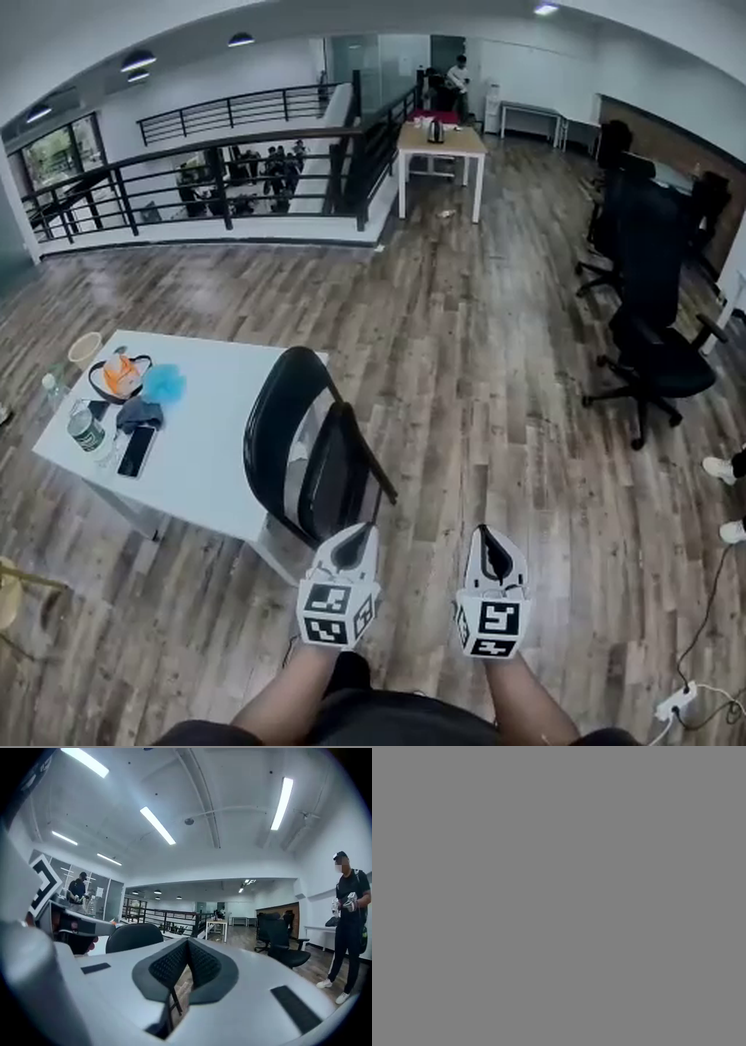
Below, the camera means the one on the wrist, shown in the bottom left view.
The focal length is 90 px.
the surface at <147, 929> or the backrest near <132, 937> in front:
backrest near <132, 937>
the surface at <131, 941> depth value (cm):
43
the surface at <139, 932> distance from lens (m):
0.51
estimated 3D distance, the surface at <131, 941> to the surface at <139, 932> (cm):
8
